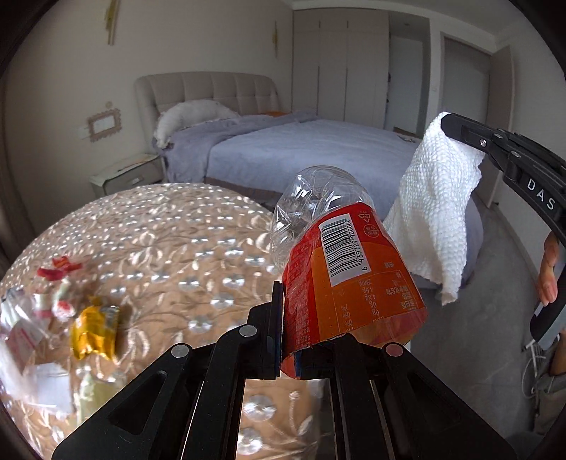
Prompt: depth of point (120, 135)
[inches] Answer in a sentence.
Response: From where the picture was taken, point (120, 135) is about 44 inches away.

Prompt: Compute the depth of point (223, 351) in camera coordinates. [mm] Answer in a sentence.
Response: From the viewpoint of this photo, point (223, 351) is 64 millimeters away.

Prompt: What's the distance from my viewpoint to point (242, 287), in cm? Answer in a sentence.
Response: The distance from the camera to point (242, 287) is 24 centimeters.

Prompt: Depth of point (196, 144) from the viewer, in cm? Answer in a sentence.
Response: Point (196, 144) has a depth from the camera of 108 centimeters.

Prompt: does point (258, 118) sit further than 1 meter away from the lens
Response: yes

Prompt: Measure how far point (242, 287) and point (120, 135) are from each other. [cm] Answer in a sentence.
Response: The segment joining point (242, 287) and point (120, 135) has a length of 164 centimeters.

